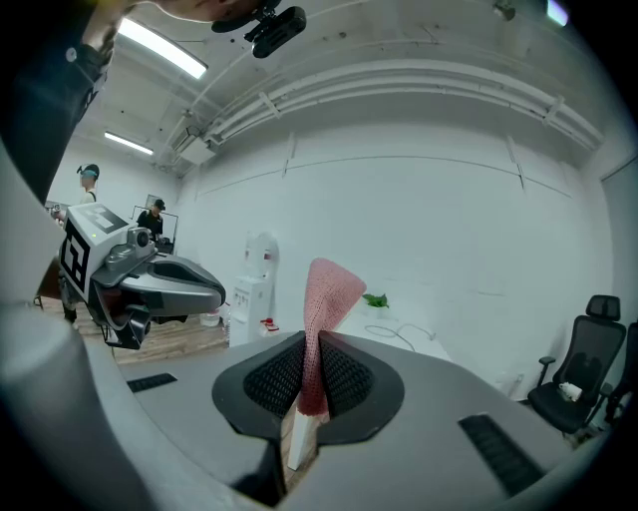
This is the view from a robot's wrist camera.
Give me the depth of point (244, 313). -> 1.38 m
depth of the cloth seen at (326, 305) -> 0.11 m
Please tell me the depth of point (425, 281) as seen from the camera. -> 1.06 m
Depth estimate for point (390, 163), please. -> 1.25 m
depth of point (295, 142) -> 1.76 m
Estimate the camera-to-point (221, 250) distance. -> 2.10 m
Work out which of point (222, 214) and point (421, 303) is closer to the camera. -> point (421, 303)
